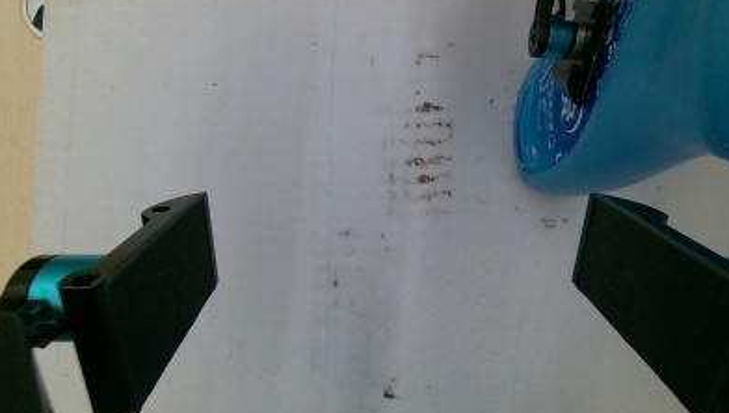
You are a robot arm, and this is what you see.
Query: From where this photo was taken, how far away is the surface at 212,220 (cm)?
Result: 26.2 cm
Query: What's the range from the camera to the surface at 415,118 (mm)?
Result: 255 mm
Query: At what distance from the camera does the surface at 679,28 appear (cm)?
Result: 11.2 cm
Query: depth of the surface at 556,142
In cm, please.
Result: 19.2 cm
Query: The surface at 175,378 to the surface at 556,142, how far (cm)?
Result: 26.2 cm
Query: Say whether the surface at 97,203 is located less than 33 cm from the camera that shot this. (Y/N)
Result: Y
